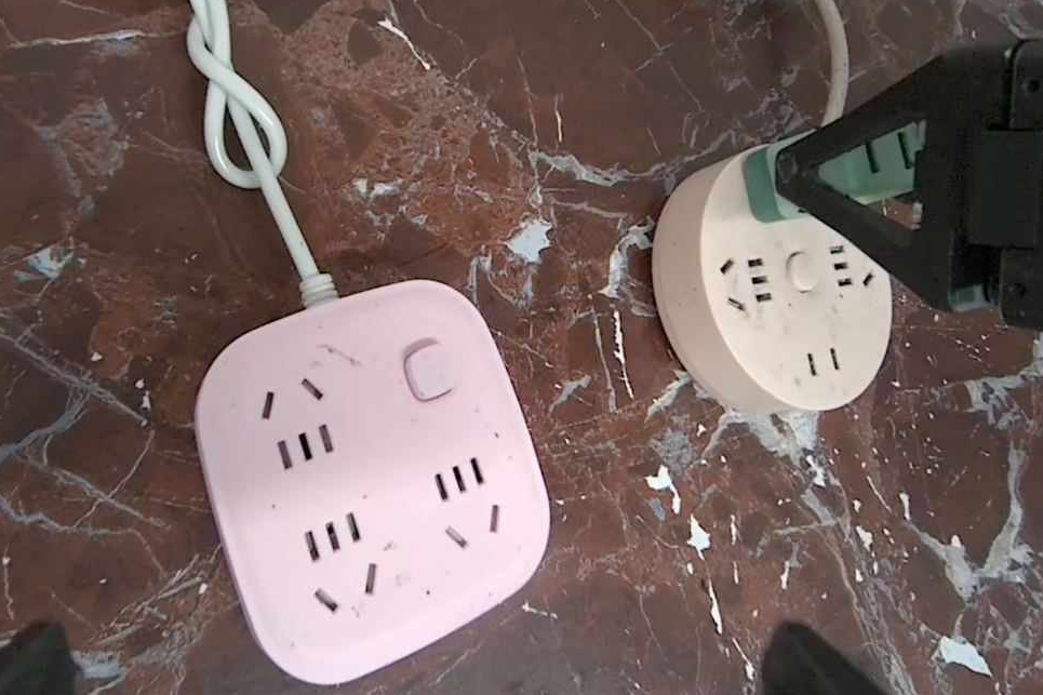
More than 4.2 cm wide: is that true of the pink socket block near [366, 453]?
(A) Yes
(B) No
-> (A)
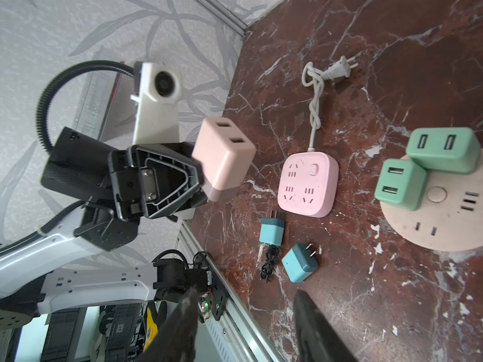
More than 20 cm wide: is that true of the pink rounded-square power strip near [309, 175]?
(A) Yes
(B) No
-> (B)
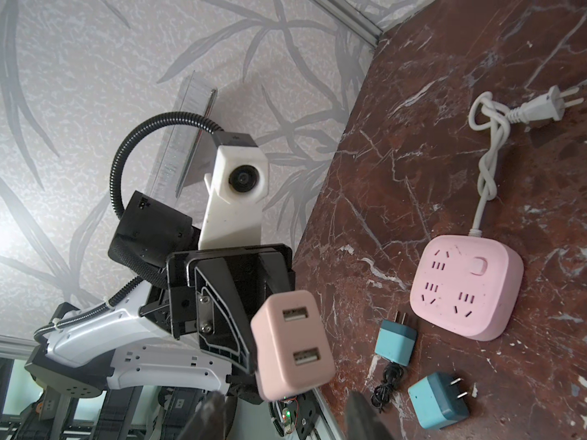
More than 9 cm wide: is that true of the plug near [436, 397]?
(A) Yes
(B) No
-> (B)
